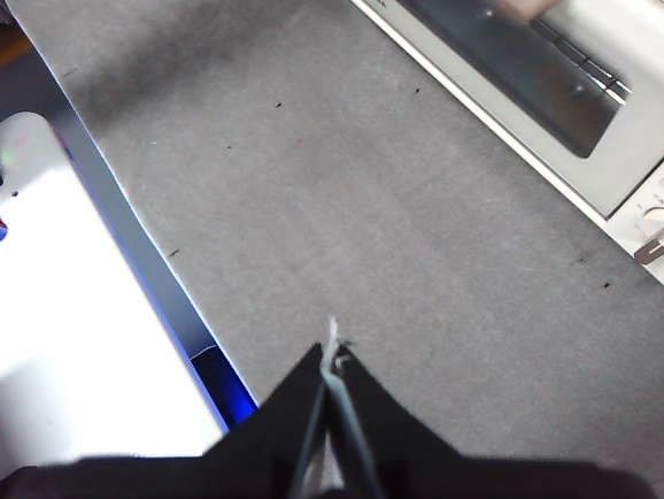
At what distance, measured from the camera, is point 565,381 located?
356 millimetres

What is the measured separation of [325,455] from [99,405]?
1.060ft

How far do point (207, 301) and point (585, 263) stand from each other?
28.5cm

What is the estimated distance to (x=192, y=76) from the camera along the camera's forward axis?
0.477m

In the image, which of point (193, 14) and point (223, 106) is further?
point (193, 14)

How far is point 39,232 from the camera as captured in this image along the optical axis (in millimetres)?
437

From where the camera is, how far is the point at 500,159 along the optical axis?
416mm

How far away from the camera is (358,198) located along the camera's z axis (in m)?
0.419

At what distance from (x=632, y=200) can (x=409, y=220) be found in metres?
0.152

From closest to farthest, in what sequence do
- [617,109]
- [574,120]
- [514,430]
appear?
[617,109] < [574,120] < [514,430]

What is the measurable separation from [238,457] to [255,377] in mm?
315

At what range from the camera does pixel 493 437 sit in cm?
35.0

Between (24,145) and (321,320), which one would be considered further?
(24,145)

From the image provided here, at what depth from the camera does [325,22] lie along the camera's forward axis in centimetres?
48.1

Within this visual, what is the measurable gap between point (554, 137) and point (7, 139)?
0.461 meters

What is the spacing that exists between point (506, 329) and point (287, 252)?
174mm

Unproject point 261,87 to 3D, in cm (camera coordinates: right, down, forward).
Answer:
(-6.3, -14.4, 46.5)

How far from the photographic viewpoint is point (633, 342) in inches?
14.15

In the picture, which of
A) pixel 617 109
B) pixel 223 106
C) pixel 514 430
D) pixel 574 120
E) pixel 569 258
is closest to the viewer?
pixel 617 109

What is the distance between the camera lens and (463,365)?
36.7 cm

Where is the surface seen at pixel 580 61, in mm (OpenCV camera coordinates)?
(138, -104, 291)

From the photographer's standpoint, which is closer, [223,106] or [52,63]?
[223,106]

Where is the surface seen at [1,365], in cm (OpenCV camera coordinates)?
(-25.7, 9.0, 40.3)
